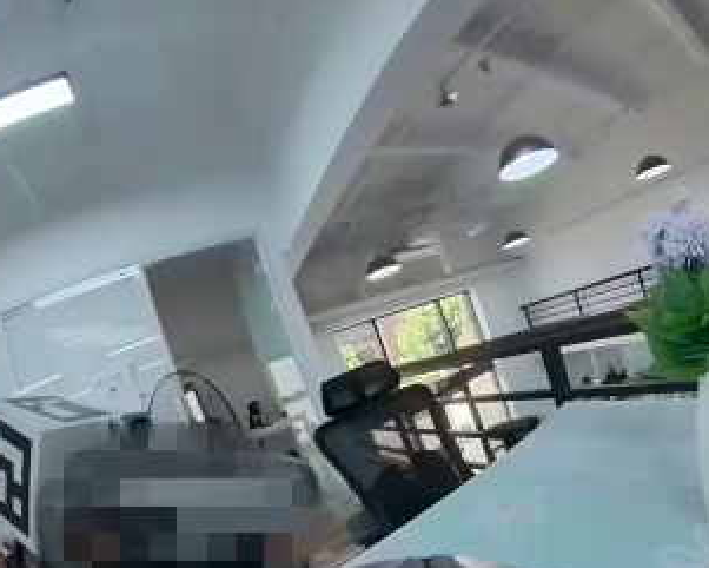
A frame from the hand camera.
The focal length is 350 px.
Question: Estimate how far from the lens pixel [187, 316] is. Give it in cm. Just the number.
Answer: 381.1

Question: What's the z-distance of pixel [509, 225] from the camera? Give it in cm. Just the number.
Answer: 586.5

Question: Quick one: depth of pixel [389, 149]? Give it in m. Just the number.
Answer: 4.010

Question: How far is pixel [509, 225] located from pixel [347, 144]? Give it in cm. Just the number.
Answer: 478.3

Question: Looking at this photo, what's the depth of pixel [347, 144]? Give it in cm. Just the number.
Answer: 191.0

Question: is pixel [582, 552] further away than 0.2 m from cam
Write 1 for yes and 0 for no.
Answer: 1

